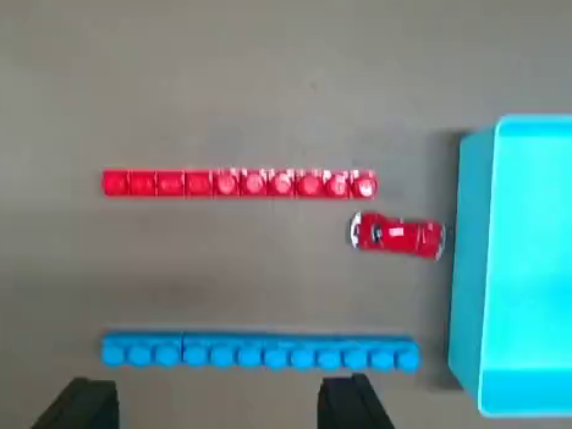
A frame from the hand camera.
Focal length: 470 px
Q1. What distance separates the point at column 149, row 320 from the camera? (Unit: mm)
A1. 352 mm

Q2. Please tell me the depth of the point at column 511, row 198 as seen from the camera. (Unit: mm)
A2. 359 mm

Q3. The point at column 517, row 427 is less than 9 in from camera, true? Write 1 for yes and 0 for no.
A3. 0

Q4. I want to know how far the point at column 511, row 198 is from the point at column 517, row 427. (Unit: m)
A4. 0.186 m

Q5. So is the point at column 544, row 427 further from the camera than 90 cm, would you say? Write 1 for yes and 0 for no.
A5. 0

